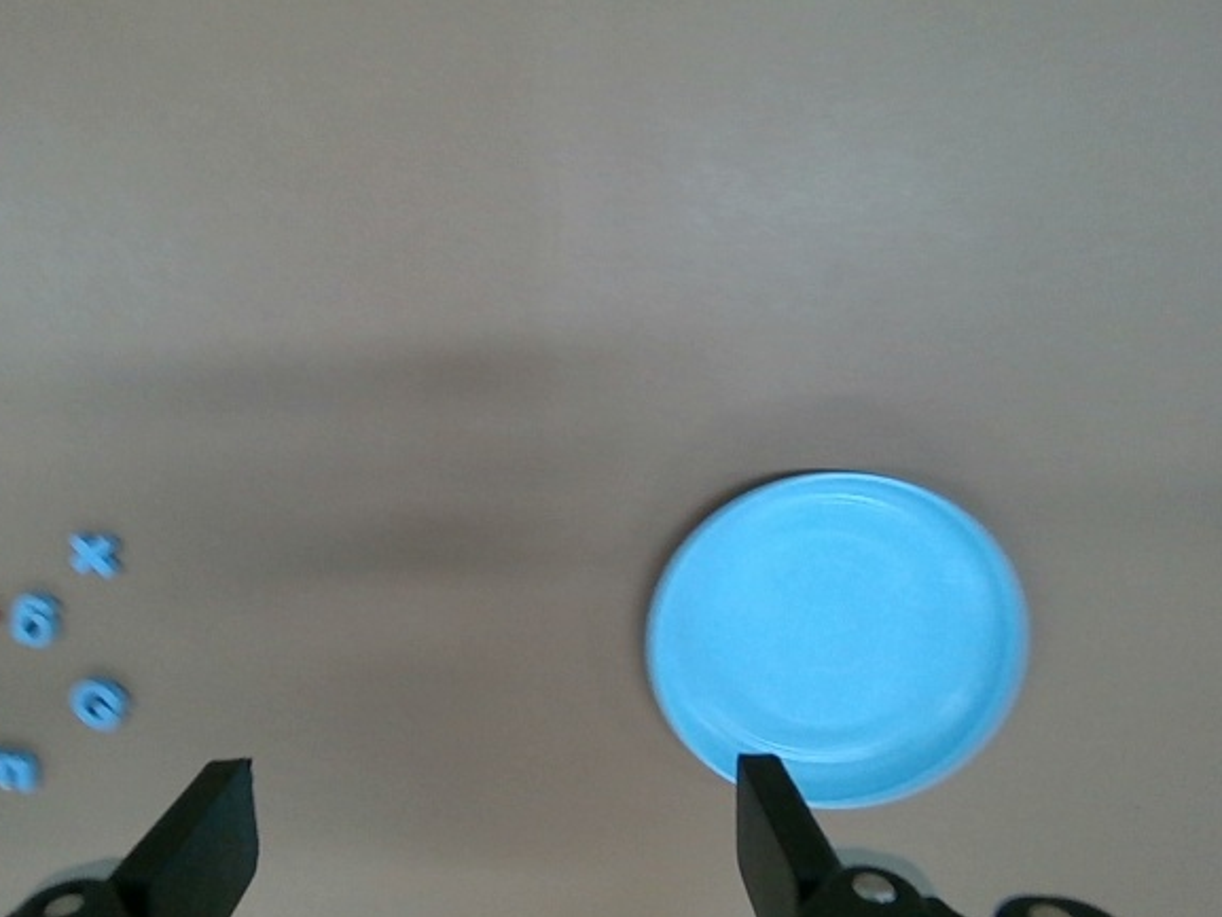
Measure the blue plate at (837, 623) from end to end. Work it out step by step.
Physical span ~ 20.0 cm
Opposite edges: (649, 639), (1026, 639)
Span in pixels = 1026 - 649 = 377 px
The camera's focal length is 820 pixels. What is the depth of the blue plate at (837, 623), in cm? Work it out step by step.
Distance from the camera = focal length * physical span / span in pixels = 820 * 20.0 / 377 = 43.5 cm
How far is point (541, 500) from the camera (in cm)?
46.8
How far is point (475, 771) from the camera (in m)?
0.510
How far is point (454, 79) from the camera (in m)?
0.423
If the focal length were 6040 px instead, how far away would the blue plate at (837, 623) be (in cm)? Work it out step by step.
Distance from the camera = focal length * physical span / span in pixels = 6040 * 20.0 / 377 = 320.4 cm
